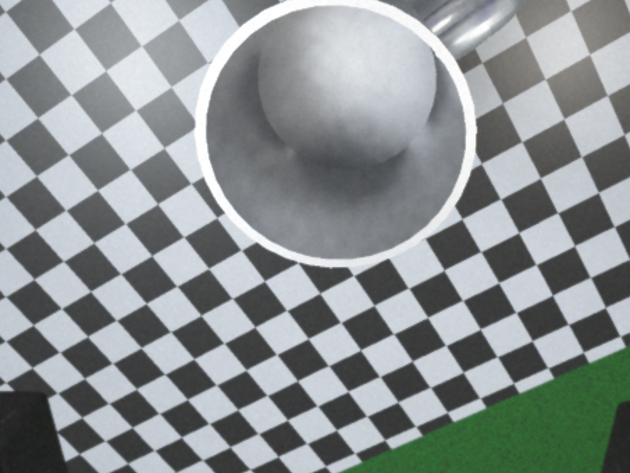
In camera coordinates, the point at (292, 228) has a depth of 224 mm.
As far as I can tell, the mug @ (348, 117) is 285 mm from the camera.
Of the two, the point at (79, 384) and the point at (629, 60), the one nearest the camera is the point at (629, 60).
distance from the mug @ (348, 117) to the point at (3, 337) is roughly 237 mm
The distance from the camera to the point at (3, 337) comes out to 361 mm.
Between the point at (281, 283) and the point at (597, 405), the nearer to the camera turns out to be the point at (281, 283).
Measured point to point, the point at (597, 405) and the point at (629, 60) are 1321 mm apart.
The point at (84, 354) lies at roughly 362 mm from the camera.
